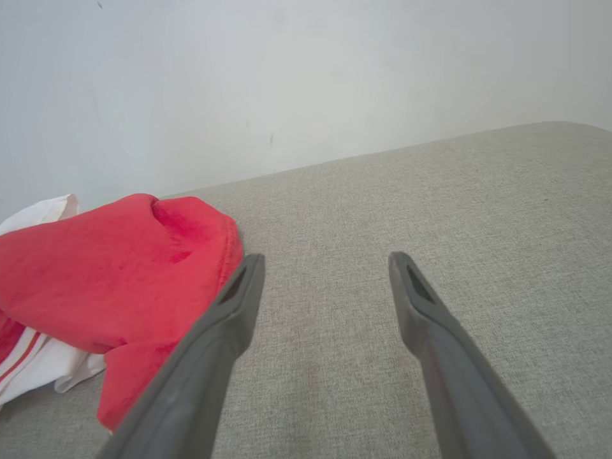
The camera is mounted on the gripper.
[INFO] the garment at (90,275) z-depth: 219 mm
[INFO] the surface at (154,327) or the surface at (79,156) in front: the surface at (154,327)
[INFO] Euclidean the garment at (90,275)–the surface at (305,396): 164 mm
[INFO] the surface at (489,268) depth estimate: 188 mm
